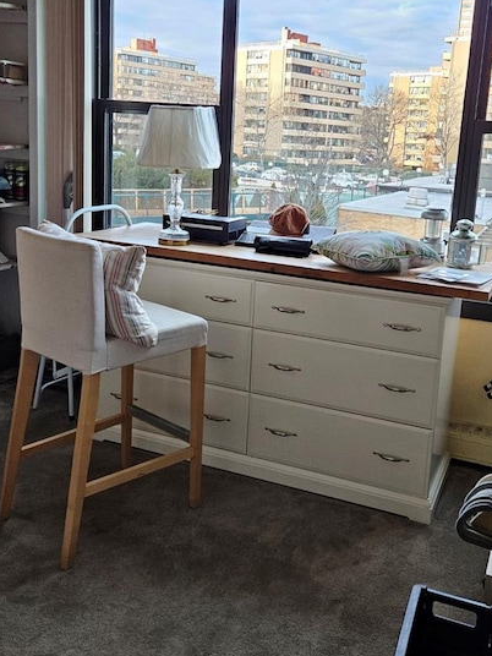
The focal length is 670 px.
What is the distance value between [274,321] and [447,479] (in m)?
1.01

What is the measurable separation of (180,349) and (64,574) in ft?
2.57

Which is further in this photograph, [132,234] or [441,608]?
[132,234]

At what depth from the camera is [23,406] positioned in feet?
7.73

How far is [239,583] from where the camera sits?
2.18 meters

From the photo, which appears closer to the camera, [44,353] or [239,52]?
[44,353]

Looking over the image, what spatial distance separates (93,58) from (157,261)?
4.62ft

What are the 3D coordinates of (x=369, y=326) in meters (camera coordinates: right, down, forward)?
(0.45, -0.01, 2.46)

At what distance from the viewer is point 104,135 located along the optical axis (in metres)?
3.57

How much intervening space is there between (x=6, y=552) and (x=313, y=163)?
2066 mm

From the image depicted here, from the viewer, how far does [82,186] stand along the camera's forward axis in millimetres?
3539

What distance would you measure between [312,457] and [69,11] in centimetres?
249

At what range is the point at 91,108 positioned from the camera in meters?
3.49

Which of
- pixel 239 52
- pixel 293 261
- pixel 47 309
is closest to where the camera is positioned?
pixel 47 309

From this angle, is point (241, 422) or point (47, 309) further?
point (241, 422)

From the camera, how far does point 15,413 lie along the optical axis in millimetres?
2374

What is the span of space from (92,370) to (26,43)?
238cm

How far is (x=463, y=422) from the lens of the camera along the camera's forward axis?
3.01 meters

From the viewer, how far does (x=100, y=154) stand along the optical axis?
3.61 m

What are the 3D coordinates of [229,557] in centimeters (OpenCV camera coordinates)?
(-5, 74, 230)

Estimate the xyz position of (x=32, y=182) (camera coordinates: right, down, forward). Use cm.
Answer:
(-116, -79, 365)

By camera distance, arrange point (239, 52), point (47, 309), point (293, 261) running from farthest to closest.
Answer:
point (239, 52) > point (293, 261) > point (47, 309)

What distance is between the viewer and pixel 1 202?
363 cm
